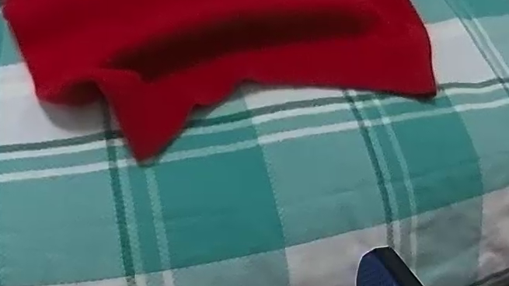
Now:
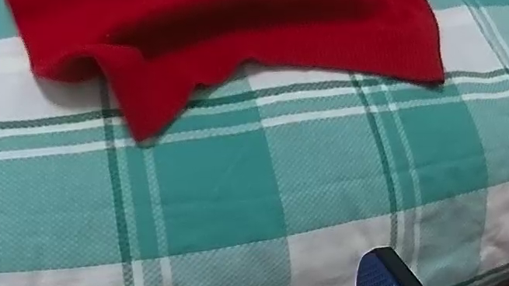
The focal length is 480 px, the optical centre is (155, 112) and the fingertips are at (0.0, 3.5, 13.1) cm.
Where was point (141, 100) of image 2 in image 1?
[142, 121]
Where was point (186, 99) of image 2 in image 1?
[185, 120]
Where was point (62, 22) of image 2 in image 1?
[65, 47]
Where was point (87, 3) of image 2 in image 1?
[88, 29]
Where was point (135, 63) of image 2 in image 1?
[135, 86]
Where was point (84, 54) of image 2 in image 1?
[86, 79]
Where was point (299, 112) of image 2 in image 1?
[294, 128]
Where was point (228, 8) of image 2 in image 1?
[224, 30]
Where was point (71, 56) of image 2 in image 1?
[74, 80]
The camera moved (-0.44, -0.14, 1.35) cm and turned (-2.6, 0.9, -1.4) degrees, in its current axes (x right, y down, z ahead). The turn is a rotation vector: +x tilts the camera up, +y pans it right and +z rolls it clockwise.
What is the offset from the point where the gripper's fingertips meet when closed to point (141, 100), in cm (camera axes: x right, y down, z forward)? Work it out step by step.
In image 1: (142, 121)
Lens distortion: small
Corrected for the turn = (142, 121) rotated by (2.6, -0.9, 1.4) degrees = (134, 99)
Disparity in x = 134 - 141 = -7 px, too small to triangulate
Estimated depth ≈ 29.7 cm
Right of the camera = (x - centre x) × depth / focal length = (141 - 155) × 29.7 / 480 = -0.9 cm
Down from the camera = (y - centre y) × depth / focal length = (100 - 112) × 29.7 / 480 = -0.7 cm
Offset = (right, down, depth) - fingertips = (-0.9, -0.7, 29.7) - (0.0, 3.5, 13.1) = (-0.9, -4.2, 16.6) cm
Between the fingers? no
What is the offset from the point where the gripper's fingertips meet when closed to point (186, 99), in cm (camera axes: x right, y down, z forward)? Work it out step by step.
In image 1: (185, 120)
Lens distortion: small
Corrected for the turn = (185, 120) rotated by (2.6, -0.9, 1.4) degrees = (178, 99)
Disparity in x = 178 - 186 = -8 px, too small to triangulate
Estimated depth ≈ 31.0 cm
Right of the camera = (x - centre x) × depth / focal length = (186 - 155) × 31.0 / 480 = 2.0 cm
Down from the camera = (y - centre y) × depth / focal length = (99 - 112) × 31.0 / 480 = -0.8 cm
Offset = (right, down, depth) - fingertips = (2.0, -0.8, 31.0) - (0.0, 3.5, 13.1) = (2.0, -4.3, 17.9) cm
Between the fingers? no
